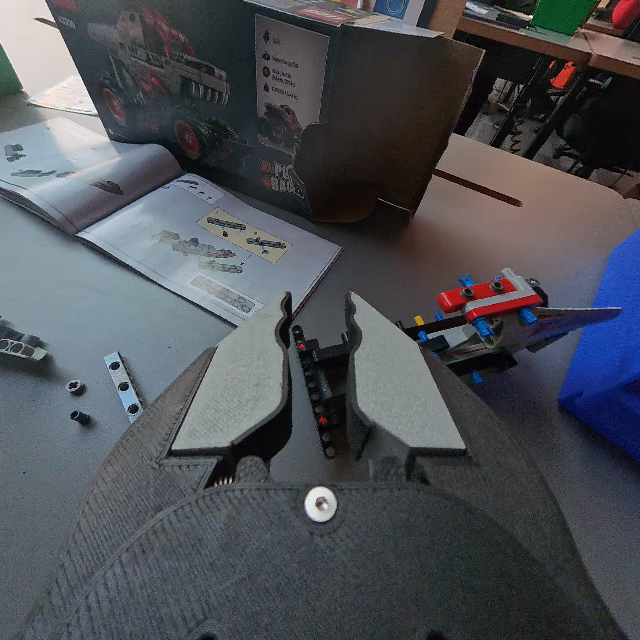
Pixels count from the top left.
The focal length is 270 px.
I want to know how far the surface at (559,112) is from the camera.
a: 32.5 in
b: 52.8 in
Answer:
b
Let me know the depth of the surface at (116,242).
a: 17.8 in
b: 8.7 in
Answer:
b
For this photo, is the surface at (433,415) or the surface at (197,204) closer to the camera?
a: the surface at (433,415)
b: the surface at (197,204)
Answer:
a
